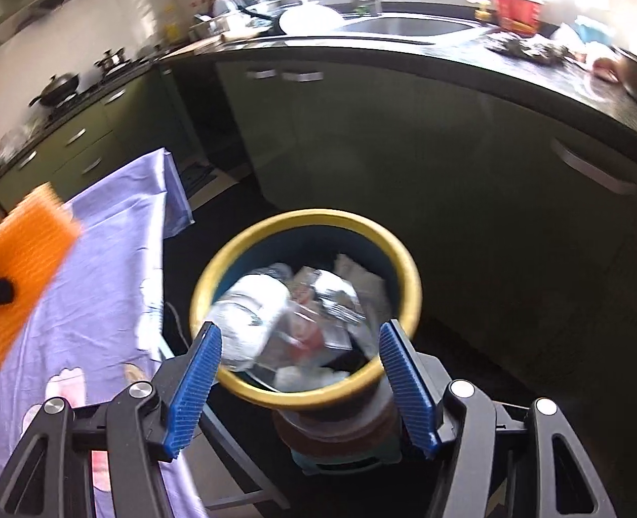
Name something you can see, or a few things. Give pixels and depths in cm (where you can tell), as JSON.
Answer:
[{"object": "sleeve", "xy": [18, 273]}, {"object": "plastic bottle", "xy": [251, 313], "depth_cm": 25.9}, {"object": "bin", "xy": [408, 263], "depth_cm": 30.2}]

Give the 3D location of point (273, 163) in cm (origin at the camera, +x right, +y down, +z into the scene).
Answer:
(-15.8, -34.1, 107.4)

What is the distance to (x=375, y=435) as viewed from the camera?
48.1cm

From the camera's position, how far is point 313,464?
1.942 ft

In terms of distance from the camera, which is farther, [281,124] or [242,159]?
[242,159]

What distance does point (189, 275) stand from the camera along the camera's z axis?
124.8cm

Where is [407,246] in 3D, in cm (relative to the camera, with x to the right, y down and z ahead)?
(22.4, -3.0, 76.2)

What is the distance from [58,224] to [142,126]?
71.81 inches

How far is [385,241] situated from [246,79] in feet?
2.524

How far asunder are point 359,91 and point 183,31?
2012 millimetres

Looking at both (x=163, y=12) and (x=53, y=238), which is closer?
(x=53, y=238)

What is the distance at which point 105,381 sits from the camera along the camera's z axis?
21.5 centimetres

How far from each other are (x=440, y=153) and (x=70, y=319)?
0.605 meters

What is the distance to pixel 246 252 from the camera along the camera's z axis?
1.218 feet

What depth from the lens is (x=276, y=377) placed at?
0.345 meters

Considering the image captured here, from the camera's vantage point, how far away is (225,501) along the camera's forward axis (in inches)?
23.93

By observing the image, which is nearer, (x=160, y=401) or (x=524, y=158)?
(x=160, y=401)

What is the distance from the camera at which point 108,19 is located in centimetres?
129.3
